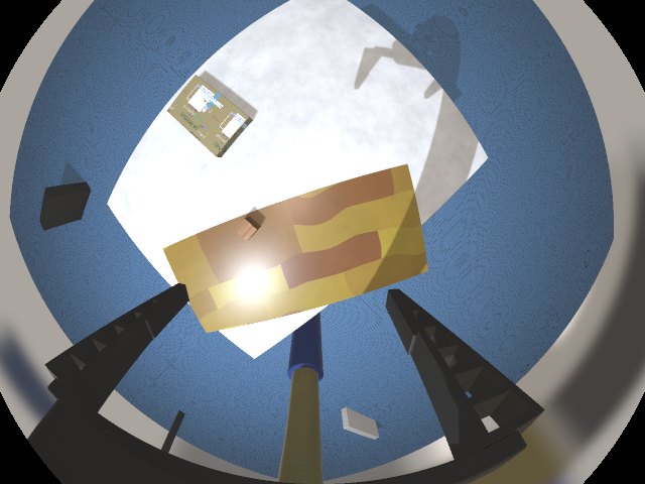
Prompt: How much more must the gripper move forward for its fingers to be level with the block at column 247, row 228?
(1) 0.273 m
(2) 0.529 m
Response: 1

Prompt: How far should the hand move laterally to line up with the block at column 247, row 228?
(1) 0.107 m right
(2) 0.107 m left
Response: 2

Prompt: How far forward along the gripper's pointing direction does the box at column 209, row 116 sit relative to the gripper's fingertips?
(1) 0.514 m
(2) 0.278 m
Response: 2

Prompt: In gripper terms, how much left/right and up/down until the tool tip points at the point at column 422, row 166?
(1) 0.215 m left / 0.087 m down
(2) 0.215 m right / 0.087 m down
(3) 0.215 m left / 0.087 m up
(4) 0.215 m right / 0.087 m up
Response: 4

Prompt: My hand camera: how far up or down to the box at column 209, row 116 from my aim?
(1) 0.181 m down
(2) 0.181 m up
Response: 2

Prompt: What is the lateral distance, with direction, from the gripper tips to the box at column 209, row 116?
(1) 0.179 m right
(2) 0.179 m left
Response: 2

